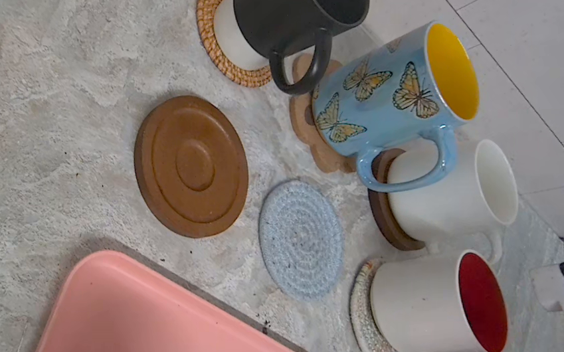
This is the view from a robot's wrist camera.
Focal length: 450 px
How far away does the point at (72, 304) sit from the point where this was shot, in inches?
10.5 in

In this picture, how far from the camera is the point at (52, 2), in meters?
0.300 m

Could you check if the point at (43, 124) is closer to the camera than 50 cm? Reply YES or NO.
YES

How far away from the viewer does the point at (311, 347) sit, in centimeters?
43.2 cm

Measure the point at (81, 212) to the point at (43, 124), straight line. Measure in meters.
0.064 m

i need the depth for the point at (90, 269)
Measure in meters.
0.281 m

